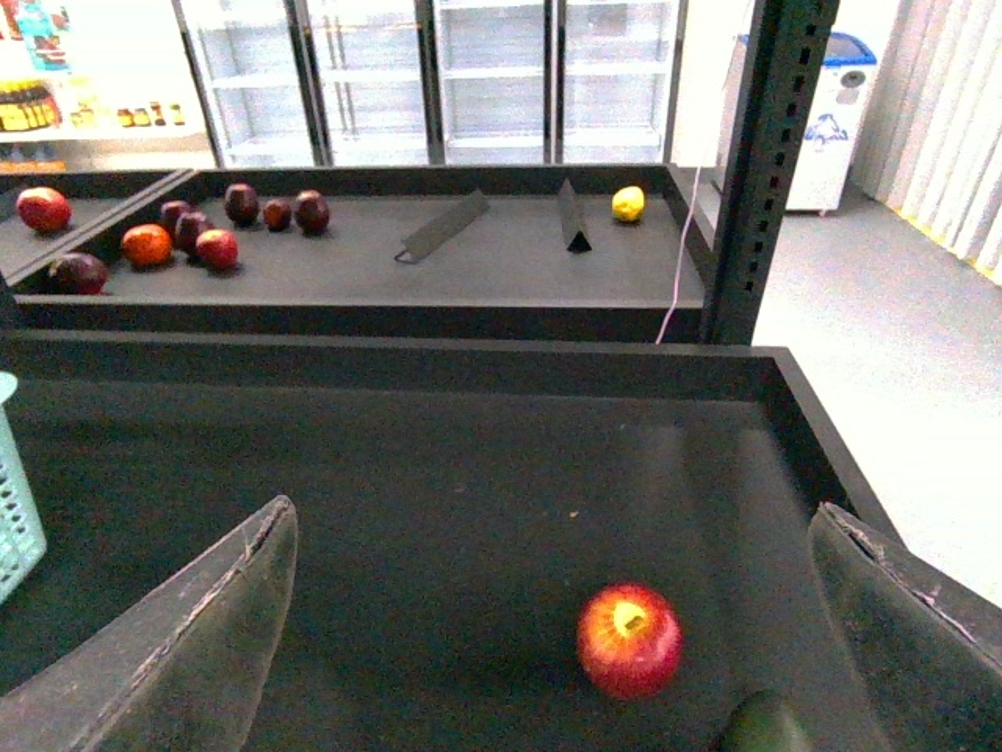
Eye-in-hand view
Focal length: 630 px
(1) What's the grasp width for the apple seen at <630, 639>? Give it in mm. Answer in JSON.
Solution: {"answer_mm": 76}
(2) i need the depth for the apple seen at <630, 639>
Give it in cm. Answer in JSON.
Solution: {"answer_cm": 45.7}
